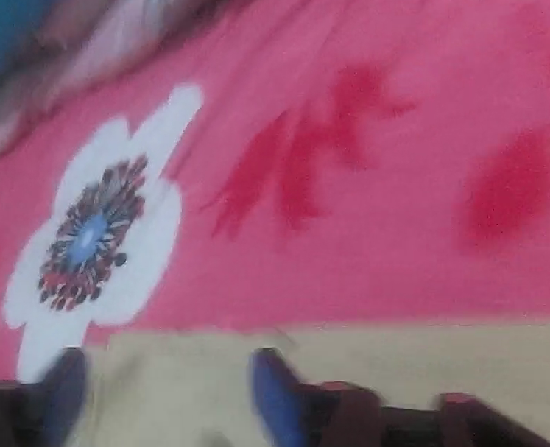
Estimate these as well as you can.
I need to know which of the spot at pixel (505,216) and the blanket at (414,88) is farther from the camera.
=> The blanket at (414,88)
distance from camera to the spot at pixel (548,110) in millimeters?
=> 213 mm
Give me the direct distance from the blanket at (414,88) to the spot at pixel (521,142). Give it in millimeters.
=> 72 mm
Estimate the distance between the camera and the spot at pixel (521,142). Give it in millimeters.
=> 216 mm
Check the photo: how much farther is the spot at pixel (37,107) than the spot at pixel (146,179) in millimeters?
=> 202 mm
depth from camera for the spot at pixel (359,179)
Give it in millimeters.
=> 268 mm
